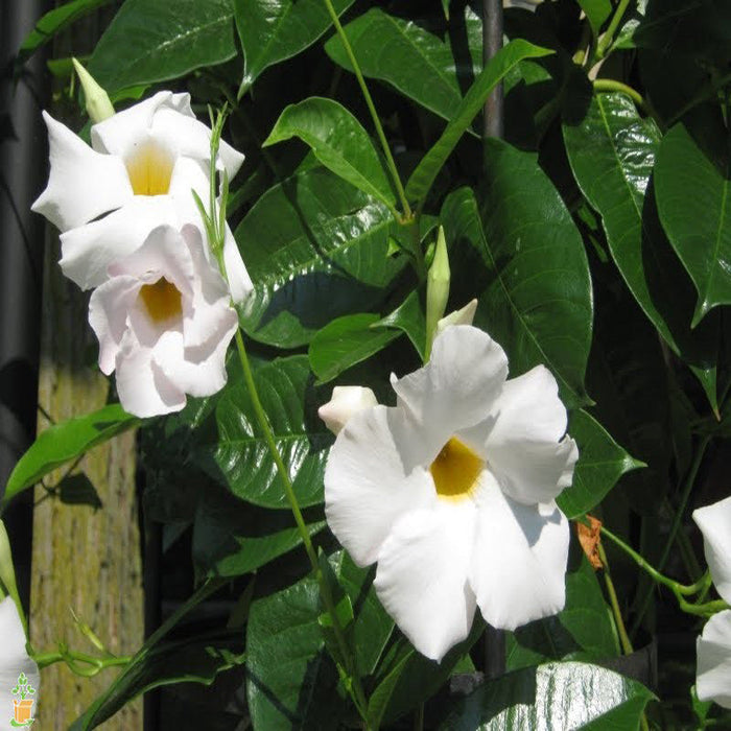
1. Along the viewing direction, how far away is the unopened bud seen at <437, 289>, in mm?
roughly 428 mm
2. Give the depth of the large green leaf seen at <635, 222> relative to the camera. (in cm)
roughly 49.8 cm
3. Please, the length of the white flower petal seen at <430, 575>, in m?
roughly 0.036 m
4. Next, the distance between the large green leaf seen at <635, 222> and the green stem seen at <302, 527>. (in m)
roughly 0.152 m
